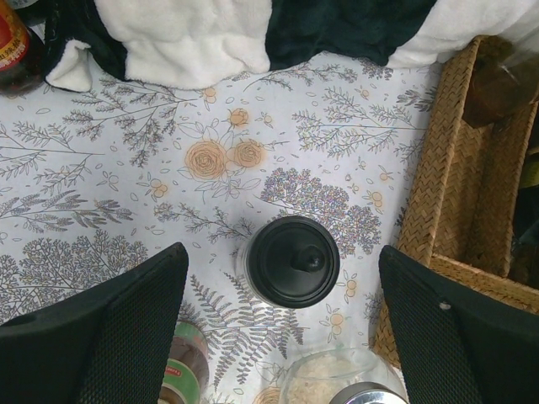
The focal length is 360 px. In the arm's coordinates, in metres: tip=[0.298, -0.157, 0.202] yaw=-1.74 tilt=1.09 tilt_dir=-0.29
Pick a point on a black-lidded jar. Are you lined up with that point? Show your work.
Black-lidded jar: pixel (289, 256)
Going straight down, the gripper lands at: (253, 261)
Gap right in the picture ≈ 0.022 m
Gap up in the picture ≈ 0.004 m
Picture right, in the arm's axes = (cos(yaw), sin(yaw)) = (cos(-1.74), sin(-1.74)) = (-0.168, -0.986)
Picture up, in the arm's axes = (-sin(yaw), cos(yaw)) = (0.986, -0.168)
Move = gap right × picture right + gap up × picture up = 0.022 × (-0.168, -0.986) + 0.004 × (0.986, -0.168) = (0.000, -0.022) m
Goal = tip + move = (0.298, -0.157) + (0.000, -0.022) = (0.298, -0.179) m
Distance to move = √(0.000² + (-0.022)²) = 0.022 m
Lined up (within 0.02 m)? 0.022 ≥ 0.02, so no
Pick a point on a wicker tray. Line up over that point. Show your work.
Wicker tray: pixel (455, 235)
Going straight down, the gripper lands at: (253, 261)
Gap right in the picture ≈ 0.234 m
Gap up in the picture ≈ 0.036 m
Picture right, in the arm's axes = (cos(yaw), sin(yaw)) = (cos(-1.74), sin(-1.74)) = (-0.168, -0.986)
Picture up, in the arm's axes = (-sin(yaw), cos(yaw)) = (0.986, -0.168)
Move = gap right × picture right + gap up × picture up = 0.234 × (-0.168, -0.986) + 0.036 × (0.986, -0.168) = (-0.004, -0.237) m
Goal = tip + move = (0.298, -0.157) + (-0.004, -0.237) = (0.294, -0.394) m
Distance to move = √((-0.004)² + (-0.237)²) = 0.237 m
Lined up to begin with (within 0.02 m)? 0.237 ≥ 0.02, so no
